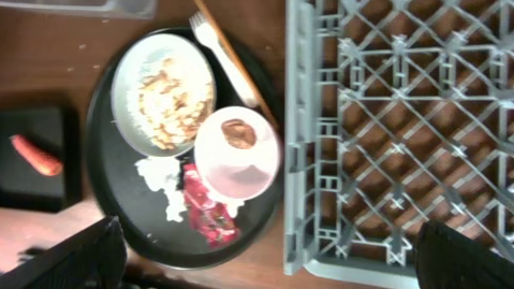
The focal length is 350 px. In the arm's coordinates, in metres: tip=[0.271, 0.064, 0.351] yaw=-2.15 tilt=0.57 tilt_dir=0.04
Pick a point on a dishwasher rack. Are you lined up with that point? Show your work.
Dishwasher rack: at (451, 49)
Spot straight below the gripper: (373, 146)
Offset right in the image: about 0.084 m
Offset up in the image: about 0.111 m
Image right, in the arm's axes = (cos(yaw), sin(yaw)) = (cos(-2.15), sin(-2.15)) = (-0.547, -0.837)
Image up, in the arm's axes = (-sin(yaw), cos(yaw)) = (0.837, -0.547)
Move = offset right * image right + offset up * image up = 0.084 * (-0.547, -0.837) + 0.111 * (0.837, -0.547) = (0.047, -0.131) m
Goal = tip + move = (0.271, 0.064) + (0.047, -0.131) = (0.318, -0.067) m
Distance to move = sqrt(0.047^2 + (-0.131)^2) = 0.139 m
Lined up (within 0.02 m)? 0.139 >= 0.02, so no
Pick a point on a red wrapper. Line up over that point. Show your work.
Red wrapper: at (213, 222)
Spot straight below the gripper: (373, 146)
Offset right in the image: about -0.213 m
Offset up in the image: about -0.112 m
Image right, in the arm's axes = (cos(yaw), sin(yaw)) = (cos(-2.15), sin(-2.15)) = (-0.547, -0.837)
Image up, in the arm's axes = (-sin(yaw), cos(yaw)) = (0.837, -0.547)
Move = offset right * image right + offset up * image up = -0.213 * (-0.547, -0.837) + (-0.112) * (0.837, -0.547) = (0.023, 0.240) m
Goal = tip + move = (0.271, 0.064) + (0.023, 0.240) = (0.294, 0.304) m
Distance to move = sqrt(0.023^2 + 0.240^2) = 0.241 m
Lined up already (within 0.02 m)? 0.241 >= 0.02, so no
